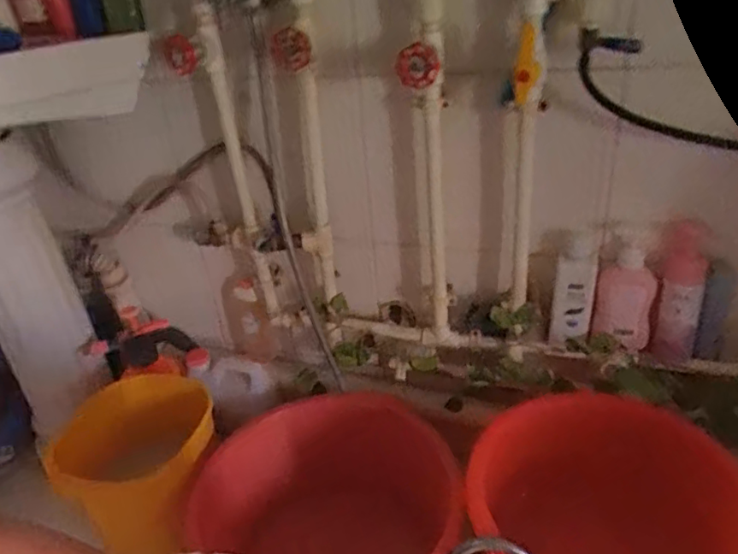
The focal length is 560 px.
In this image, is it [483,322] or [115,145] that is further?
[115,145]

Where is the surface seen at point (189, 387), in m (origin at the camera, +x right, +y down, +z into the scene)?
(-0.287, 0.177, 0.897)

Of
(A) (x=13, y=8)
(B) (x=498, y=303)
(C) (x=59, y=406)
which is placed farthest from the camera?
(C) (x=59, y=406)

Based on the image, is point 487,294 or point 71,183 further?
point 71,183

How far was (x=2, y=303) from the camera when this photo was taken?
41.59 inches

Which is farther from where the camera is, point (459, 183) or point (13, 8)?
point (13, 8)

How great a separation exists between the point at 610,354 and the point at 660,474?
16.2 centimetres

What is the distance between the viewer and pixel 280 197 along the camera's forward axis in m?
0.803

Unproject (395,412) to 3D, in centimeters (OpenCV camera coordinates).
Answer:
(4.2, 21.4, 88.7)

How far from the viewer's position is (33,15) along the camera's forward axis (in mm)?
907

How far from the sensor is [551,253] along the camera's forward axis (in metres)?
0.768

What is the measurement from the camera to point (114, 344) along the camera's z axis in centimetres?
98.3

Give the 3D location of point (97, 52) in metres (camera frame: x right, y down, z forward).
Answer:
(-0.338, -0.280, 0.700)

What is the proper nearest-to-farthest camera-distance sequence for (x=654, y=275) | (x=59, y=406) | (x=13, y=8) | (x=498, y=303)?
(x=654, y=275) → (x=498, y=303) → (x=13, y=8) → (x=59, y=406)

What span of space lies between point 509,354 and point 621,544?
273mm

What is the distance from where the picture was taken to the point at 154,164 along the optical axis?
105.5 cm

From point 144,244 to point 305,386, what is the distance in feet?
1.290

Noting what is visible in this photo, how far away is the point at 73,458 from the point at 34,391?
303mm

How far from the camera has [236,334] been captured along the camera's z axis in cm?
104.2

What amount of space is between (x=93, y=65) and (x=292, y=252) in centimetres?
36.2

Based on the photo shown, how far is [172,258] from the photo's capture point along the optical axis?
3.426ft

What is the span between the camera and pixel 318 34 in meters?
0.700

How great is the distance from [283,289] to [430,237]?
10.50 inches
